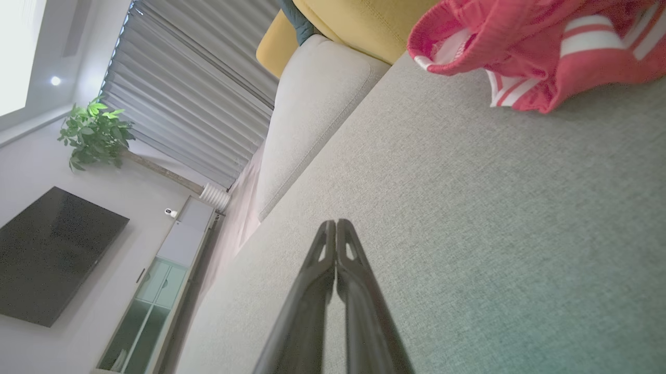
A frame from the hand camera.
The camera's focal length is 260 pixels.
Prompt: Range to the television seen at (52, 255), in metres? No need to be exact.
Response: about 2.0 meters

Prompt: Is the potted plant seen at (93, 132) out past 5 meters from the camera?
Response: no

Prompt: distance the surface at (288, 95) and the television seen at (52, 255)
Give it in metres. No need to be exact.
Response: about 2.5 meters

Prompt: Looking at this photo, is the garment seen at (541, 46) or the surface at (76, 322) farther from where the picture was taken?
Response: the surface at (76, 322)

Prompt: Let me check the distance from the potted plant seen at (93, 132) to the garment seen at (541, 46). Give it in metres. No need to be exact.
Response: about 4.0 meters

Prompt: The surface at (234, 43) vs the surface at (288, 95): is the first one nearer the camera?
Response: no

